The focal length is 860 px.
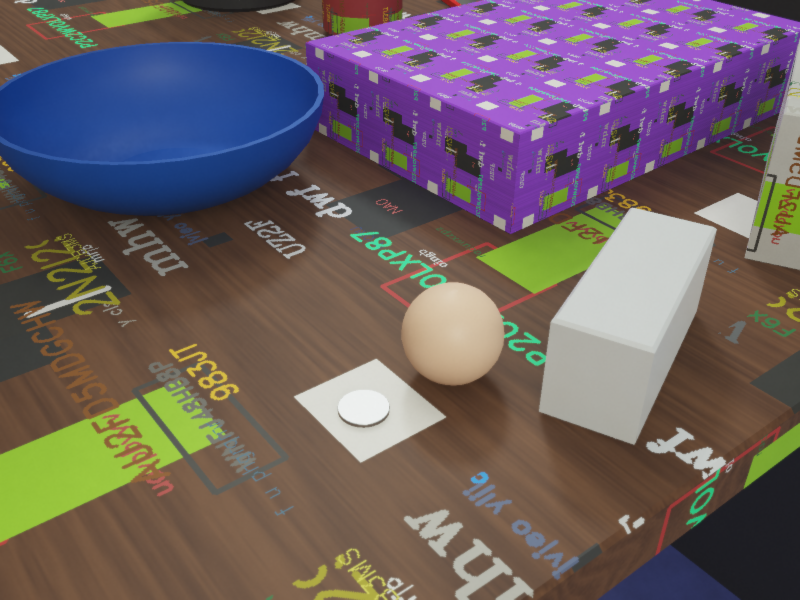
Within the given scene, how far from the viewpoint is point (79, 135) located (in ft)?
1.647

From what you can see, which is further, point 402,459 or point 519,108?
point 519,108

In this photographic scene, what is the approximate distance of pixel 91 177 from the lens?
0.393 meters

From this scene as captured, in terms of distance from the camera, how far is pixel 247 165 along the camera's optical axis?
411 mm

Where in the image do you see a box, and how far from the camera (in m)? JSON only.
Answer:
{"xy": [548, 94], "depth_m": 0.451}

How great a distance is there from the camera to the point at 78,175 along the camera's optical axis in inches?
15.48

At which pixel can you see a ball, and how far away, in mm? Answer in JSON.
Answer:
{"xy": [452, 333], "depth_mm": 316}

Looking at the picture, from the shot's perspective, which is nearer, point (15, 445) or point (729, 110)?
point (15, 445)

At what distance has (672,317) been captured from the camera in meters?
0.306

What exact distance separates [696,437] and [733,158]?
0.852ft

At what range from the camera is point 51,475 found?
29.9 centimetres

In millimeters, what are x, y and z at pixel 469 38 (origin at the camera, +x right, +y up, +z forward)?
(42, 160, 528)

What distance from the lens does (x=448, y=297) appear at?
0.322 meters

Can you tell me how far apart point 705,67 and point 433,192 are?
172 millimetres

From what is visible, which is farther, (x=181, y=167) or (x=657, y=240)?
(x=181, y=167)

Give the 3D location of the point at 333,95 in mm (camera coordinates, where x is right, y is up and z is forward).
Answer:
(-40, 122, 517)

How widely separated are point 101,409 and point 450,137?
0.733ft

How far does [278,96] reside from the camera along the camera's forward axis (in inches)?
20.33

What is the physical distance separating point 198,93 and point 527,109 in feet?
0.711
